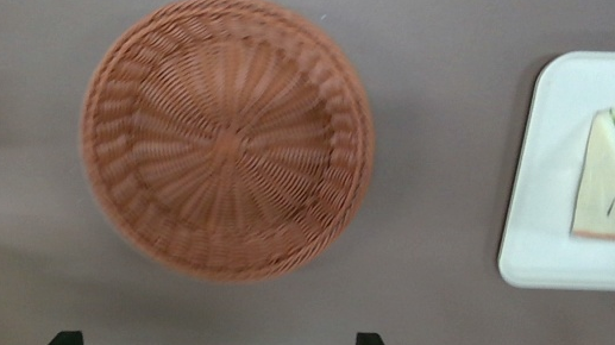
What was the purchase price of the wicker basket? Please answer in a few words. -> Cannot be determined from the photo.
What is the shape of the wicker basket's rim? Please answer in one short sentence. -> The rim of the wicker basket is circular.
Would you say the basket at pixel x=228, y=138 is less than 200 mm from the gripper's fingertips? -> No
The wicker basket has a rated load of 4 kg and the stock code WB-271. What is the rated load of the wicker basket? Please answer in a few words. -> 4 kg
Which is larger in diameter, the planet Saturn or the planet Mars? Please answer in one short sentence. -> Saturn is larger in diameter than Mars.
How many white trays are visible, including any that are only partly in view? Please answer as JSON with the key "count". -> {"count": 1}
